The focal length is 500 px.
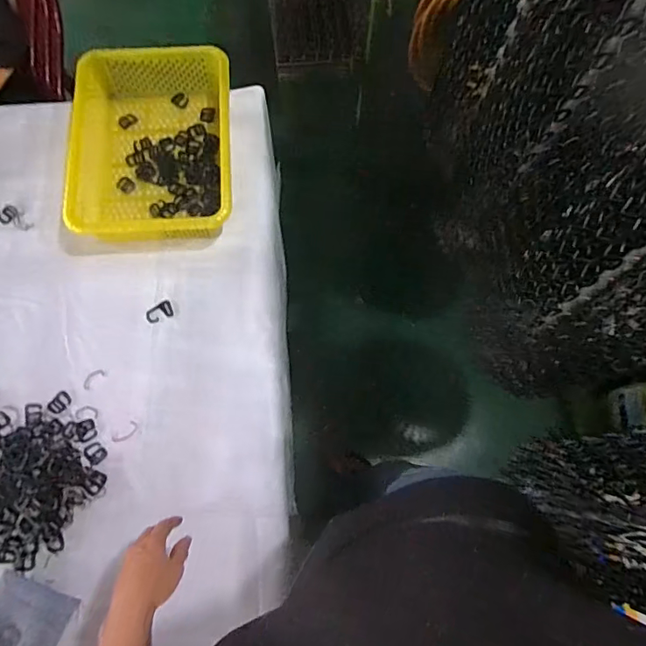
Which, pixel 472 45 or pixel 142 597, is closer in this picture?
pixel 142 597

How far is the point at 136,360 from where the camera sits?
2.592 feet

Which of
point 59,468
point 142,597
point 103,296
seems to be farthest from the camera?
point 103,296

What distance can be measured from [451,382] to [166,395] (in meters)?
0.88

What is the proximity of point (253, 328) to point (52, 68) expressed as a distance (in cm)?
78.9

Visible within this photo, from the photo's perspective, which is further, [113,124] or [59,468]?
[113,124]

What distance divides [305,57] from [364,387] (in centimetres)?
105.0

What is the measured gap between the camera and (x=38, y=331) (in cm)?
79.7

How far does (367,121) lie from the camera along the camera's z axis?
156.6 centimetres

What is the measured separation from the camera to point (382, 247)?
5.367 ft

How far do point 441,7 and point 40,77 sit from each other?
92.7 cm

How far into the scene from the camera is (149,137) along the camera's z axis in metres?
0.92

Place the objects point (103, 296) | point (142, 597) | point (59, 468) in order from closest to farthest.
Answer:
point (142, 597), point (59, 468), point (103, 296)

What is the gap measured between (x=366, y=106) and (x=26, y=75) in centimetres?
94.8

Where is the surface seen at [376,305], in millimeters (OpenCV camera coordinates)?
(178, -57, 1650)

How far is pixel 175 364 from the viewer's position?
0.79m

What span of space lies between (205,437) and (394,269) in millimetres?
1020

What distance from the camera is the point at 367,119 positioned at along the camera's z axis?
5.155ft

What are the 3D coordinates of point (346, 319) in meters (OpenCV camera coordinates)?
(0.079, -0.013, 1.698)

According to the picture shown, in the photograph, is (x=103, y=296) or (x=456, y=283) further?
(x=456, y=283)

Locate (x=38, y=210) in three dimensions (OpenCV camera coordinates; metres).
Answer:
(-0.495, -0.195, 0.866)

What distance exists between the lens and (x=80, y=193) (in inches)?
34.09

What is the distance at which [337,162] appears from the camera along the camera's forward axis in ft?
5.57
